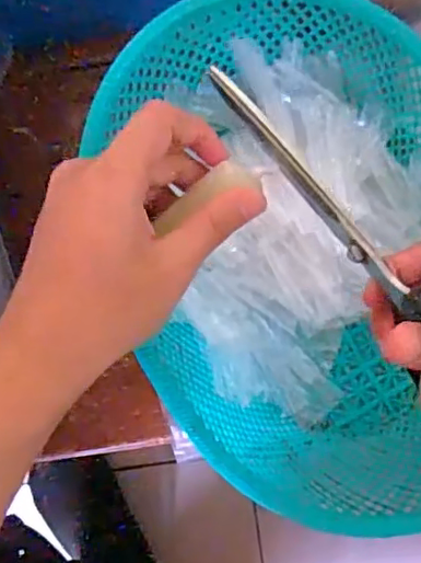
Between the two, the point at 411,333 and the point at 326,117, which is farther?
the point at 326,117

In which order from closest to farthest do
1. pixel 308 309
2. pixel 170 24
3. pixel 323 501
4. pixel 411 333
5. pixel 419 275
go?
pixel 411 333 → pixel 419 275 → pixel 323 501 → pixel 170 24 → pixel 308 309

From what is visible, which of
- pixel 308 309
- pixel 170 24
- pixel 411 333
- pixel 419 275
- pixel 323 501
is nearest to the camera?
pixel 411 333

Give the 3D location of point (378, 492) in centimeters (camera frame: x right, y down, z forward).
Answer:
(9.5, 11.9, 34.9)

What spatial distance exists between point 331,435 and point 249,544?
372 mm

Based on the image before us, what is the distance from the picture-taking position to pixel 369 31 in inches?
14.95

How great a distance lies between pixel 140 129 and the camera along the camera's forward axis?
0.270 meters

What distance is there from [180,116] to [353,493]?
0.728ft

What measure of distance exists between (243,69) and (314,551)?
0.548 meters

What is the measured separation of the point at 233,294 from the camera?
416 mm

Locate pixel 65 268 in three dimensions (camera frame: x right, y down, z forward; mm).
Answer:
(-60, -5, 272)

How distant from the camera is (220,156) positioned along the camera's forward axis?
300 millimetres

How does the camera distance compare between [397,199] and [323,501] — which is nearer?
[323,501]

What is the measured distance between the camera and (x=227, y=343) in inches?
16.00

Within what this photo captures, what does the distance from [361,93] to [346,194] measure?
0.061m

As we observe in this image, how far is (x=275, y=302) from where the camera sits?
421 millimetres

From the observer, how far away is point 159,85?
39.0 cm

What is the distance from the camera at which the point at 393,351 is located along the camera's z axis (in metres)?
0.255

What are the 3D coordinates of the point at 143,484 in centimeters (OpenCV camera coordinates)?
(-7.7, 23.6, 73.1)

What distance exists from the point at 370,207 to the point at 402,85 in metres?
0.075

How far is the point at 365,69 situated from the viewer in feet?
1.281

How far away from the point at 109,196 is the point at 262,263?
0.571 ft
